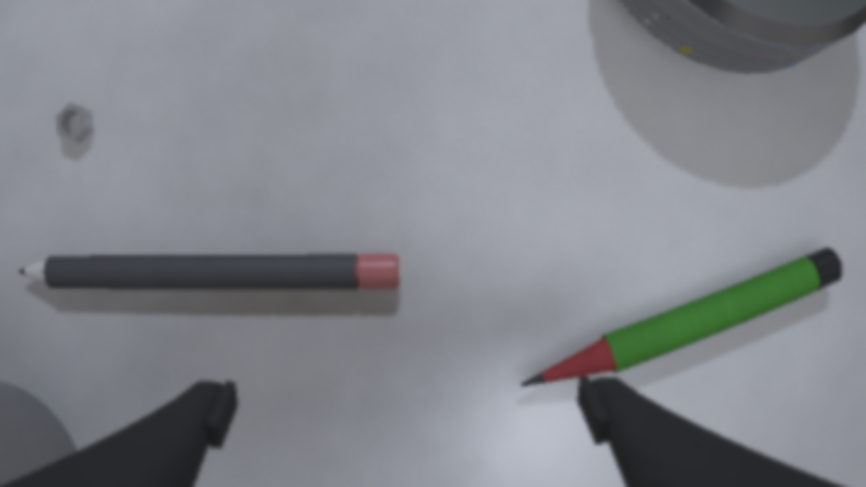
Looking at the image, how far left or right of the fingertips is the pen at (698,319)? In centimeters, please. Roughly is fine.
right by 7
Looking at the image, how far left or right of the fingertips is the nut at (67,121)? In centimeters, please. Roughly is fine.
left by 10
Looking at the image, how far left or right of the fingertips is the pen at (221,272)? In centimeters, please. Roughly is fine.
left by 5
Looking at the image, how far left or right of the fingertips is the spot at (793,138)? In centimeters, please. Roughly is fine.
right by 11
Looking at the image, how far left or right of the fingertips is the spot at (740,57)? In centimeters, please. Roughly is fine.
right by 9
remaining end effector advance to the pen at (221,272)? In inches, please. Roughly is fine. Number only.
2
